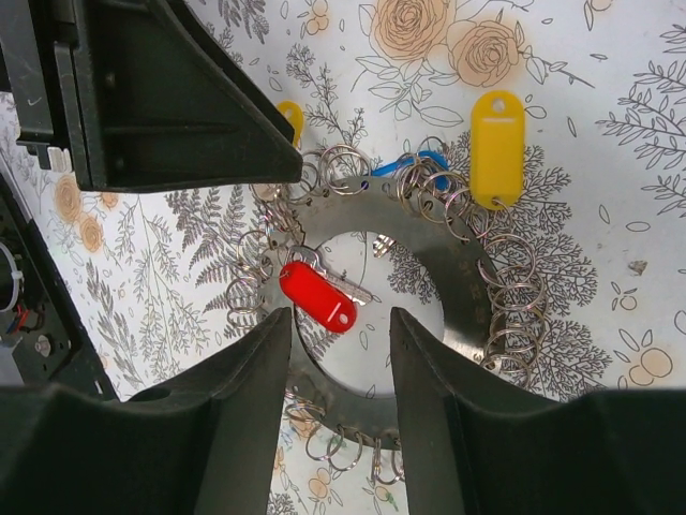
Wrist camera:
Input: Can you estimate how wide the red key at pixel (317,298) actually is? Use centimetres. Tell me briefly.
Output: roughly 2.2 cm
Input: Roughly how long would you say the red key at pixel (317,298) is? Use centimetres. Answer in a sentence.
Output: I make the red key at pixel (317,298) about 5.0 cm.
